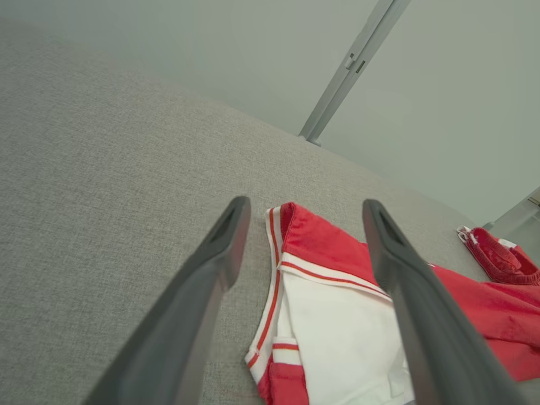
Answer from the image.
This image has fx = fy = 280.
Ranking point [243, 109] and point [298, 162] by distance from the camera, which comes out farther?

point [243, 109]

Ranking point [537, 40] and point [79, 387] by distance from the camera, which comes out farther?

point [537, 40]

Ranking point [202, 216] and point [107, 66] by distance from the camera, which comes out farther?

point [107, 66]

